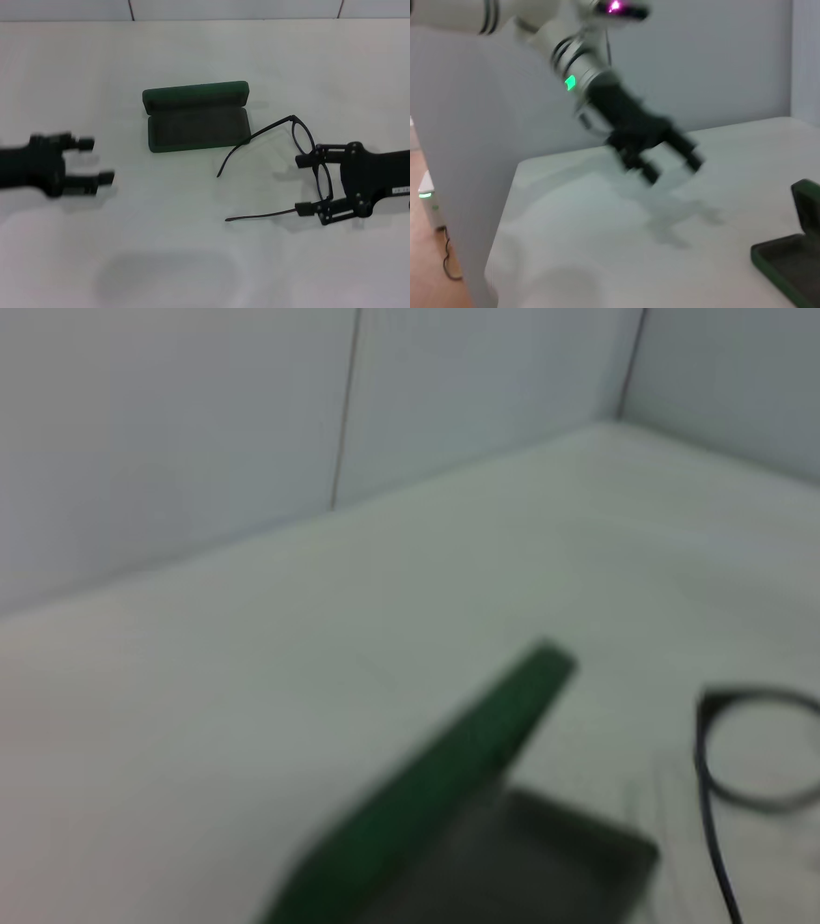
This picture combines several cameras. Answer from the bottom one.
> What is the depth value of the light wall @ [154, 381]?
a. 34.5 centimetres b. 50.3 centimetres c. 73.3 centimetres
b
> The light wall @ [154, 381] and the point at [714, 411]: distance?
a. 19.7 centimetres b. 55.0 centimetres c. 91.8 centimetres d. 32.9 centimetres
b
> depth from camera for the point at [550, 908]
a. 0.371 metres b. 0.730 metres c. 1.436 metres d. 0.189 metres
a
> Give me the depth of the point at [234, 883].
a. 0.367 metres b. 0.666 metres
a
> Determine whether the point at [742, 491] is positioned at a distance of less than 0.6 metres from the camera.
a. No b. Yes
a
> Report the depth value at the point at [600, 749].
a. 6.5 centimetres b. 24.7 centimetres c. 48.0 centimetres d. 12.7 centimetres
c
